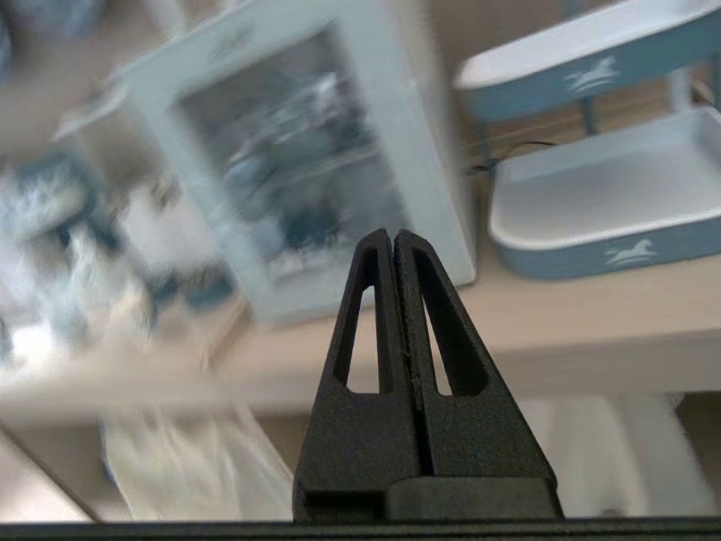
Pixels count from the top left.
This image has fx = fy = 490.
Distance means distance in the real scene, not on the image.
measured distance the point at (110,160) to the point at (269,130): 64.2 centimetres
measured distance the point at (643,173) to the point at (4,242): 146.7 centimetres
measured distance the point at (281,220) to the point at (700,409): 86.6 centimetres
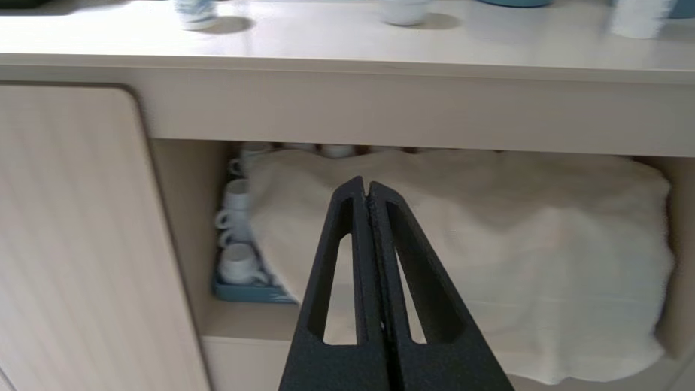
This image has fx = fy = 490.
measured distance the point at (1,184) to the point at (629,235): 93.0 centimetres
measured distance the point at (198,13) to the point at (195,318): 47.6 centimetres
measured distance the point at (8,61) to the point at (668,31): 78.2 centimetres
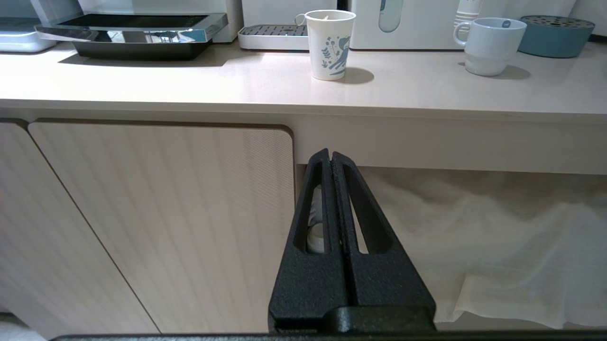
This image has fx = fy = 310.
measured distance the point at (213,95) to the point at (14,157): 36.8 centimetres
measured distance the point at (34,314) to the point at (354,47): 116.4 centimetres
measured distance the point at (65,233) to the point at (45,156): 20.9 centimetres
